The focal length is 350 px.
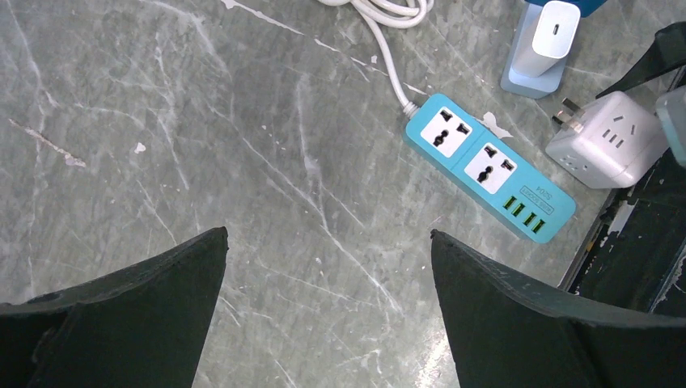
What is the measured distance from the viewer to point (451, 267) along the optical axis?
12.0 cm

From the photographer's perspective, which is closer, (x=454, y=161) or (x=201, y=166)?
(x=454, y=161)

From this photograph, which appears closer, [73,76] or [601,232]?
[601,232]

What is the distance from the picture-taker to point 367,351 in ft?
1.121

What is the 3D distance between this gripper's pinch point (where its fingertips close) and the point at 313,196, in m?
0.201

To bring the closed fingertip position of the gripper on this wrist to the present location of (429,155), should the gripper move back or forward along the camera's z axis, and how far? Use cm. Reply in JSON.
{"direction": "forward", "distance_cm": 16.3}

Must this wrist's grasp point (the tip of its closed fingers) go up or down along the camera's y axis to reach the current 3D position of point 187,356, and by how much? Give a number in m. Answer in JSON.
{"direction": "down", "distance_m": 0.035}

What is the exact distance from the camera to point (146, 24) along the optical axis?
14.48 inches

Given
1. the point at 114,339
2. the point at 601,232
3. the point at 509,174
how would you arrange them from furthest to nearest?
the point at 601,232 → the point at 509,174 → the point at 114,339

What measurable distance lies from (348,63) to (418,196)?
149 millimetres

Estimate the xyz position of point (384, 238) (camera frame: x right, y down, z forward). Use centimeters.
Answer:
(4.1, 4.1, 34.1)

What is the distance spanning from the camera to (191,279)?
0.375 feet

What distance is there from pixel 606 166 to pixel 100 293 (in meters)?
0.331

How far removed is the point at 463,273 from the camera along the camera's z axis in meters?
0.110

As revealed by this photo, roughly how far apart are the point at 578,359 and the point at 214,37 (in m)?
0.398

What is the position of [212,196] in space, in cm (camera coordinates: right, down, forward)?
(-13.3, 0.0, 35.8)

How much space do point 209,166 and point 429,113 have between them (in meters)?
0.223

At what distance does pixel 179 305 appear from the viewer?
0.106m

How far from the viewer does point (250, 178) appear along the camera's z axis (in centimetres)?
35.5

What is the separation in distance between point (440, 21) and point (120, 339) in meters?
0.360

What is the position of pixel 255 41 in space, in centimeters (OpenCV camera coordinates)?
(-8.9, -15.8, 35.6)

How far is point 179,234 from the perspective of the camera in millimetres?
361

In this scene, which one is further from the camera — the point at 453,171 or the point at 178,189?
the point at 178,189

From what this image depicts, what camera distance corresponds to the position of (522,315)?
0.074m

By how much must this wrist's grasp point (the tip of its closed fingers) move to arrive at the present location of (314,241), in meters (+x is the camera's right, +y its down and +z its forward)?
(-0.022, 0.027, 0.198)

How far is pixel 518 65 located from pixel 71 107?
45.2 centimetres

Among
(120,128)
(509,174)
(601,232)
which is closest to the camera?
(509,174)
